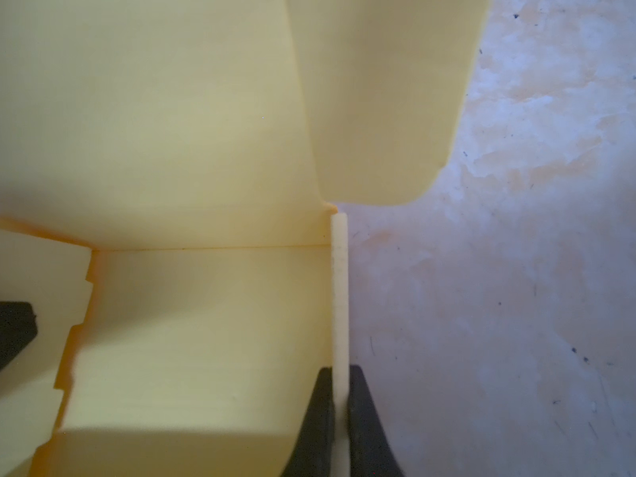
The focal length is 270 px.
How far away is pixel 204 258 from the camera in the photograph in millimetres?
141

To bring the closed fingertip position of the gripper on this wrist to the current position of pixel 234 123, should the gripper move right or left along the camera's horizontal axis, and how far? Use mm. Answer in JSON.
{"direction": "left", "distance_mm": 23}

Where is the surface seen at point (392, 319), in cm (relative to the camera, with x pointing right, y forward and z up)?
(3.6, 12.6, -3.6)

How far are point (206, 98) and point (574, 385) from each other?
0.17m

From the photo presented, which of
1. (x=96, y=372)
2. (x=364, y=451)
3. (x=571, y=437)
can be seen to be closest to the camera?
(x=364, y=451)

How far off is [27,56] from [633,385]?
21.2cm

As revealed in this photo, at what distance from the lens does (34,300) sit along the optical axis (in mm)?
122

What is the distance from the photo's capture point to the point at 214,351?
127 mm

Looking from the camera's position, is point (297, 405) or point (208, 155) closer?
point (208, 155)

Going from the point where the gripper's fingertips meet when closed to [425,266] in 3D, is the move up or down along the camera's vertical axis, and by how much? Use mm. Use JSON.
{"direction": "up", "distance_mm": 35}

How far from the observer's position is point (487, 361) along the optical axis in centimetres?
11.6

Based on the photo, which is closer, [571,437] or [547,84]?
[571,437]

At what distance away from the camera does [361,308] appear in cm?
13.0

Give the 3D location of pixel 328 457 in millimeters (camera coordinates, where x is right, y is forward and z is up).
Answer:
(3, 61, -46)

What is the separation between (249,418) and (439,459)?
0.08 meters

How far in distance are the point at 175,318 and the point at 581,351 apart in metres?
0.19

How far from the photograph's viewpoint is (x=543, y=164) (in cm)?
13.8

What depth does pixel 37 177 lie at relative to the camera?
7.8cm

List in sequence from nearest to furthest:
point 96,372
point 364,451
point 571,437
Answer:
point 364,451 → point 571,437 → point 96,372

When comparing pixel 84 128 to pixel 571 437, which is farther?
pixel 571 437

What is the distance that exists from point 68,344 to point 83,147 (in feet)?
0.38

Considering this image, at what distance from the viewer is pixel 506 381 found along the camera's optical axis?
0.11 m

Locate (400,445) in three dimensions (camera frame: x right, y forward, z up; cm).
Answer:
(3.5, 11.2, -8.1)

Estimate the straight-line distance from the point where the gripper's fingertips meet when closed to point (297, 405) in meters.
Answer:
0.03

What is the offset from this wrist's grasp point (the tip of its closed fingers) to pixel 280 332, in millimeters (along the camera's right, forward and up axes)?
(-22, 30, 8)

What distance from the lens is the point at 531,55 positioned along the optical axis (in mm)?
159
